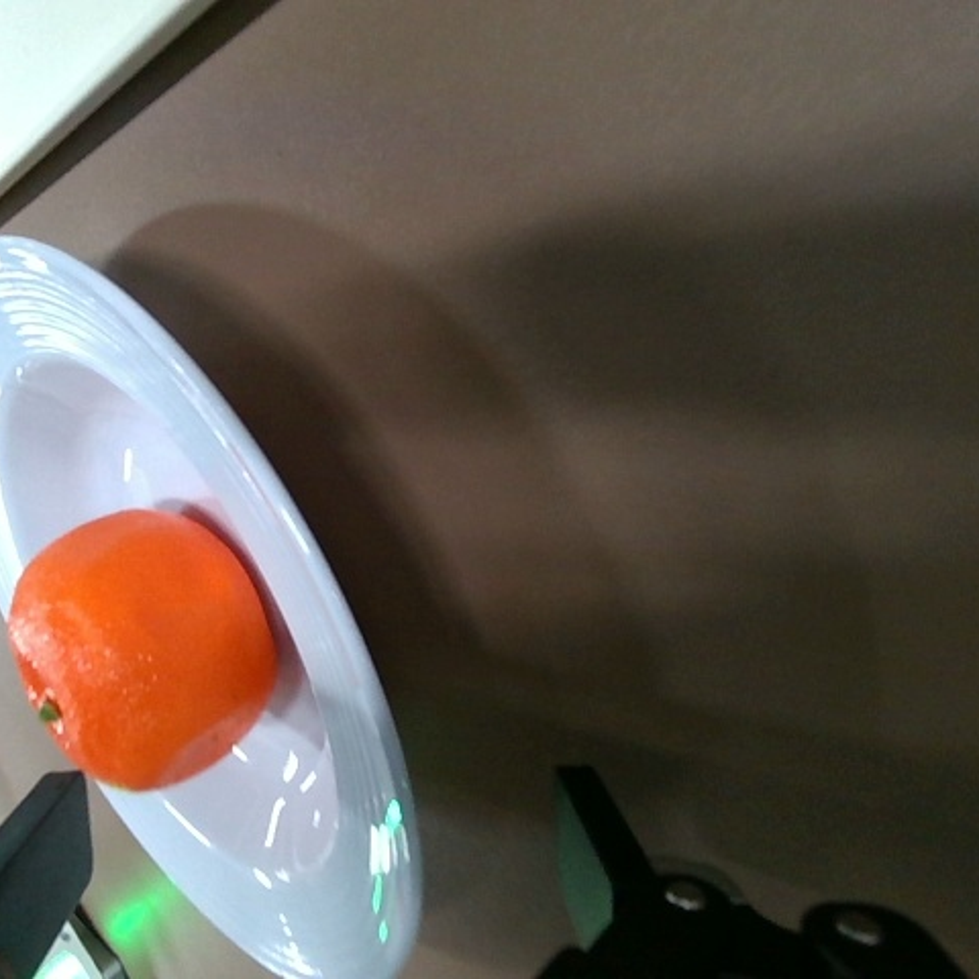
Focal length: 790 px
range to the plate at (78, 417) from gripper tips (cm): 12.9
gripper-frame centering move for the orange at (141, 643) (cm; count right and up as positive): [-4.4, 2.2]
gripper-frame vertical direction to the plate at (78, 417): up
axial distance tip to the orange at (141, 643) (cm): 2.4
